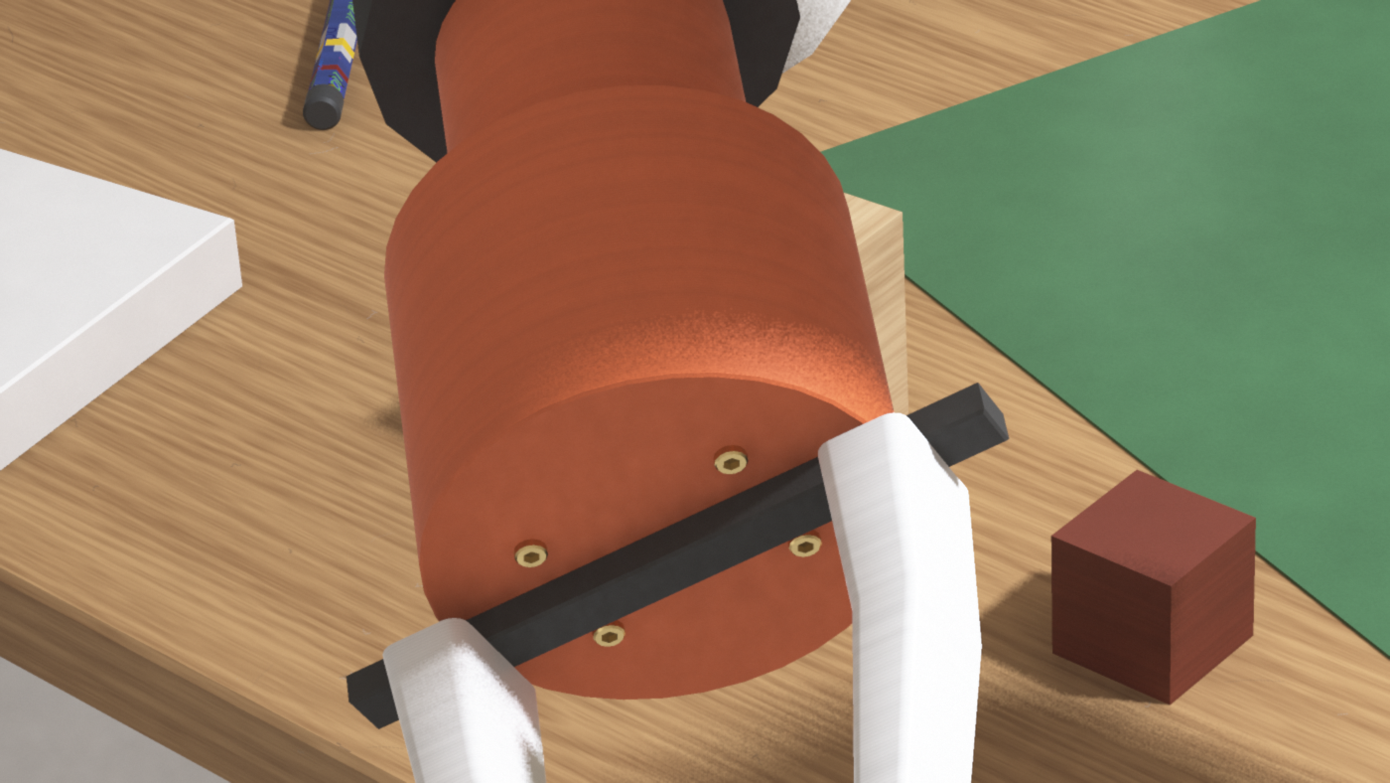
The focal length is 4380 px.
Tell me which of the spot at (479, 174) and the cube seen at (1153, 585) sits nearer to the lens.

The spot at (479, 174).

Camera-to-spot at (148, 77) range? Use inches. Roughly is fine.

Approximately 50 inches.

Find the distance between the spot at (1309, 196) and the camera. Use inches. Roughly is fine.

Approximately 46 inches.

